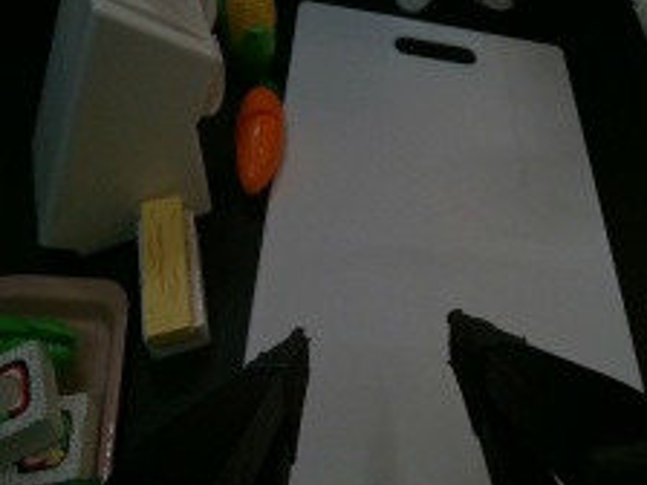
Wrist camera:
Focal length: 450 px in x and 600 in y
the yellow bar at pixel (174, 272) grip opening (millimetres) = 37
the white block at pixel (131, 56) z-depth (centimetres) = 25
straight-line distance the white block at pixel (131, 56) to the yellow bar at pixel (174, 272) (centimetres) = 10
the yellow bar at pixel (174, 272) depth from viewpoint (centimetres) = 29
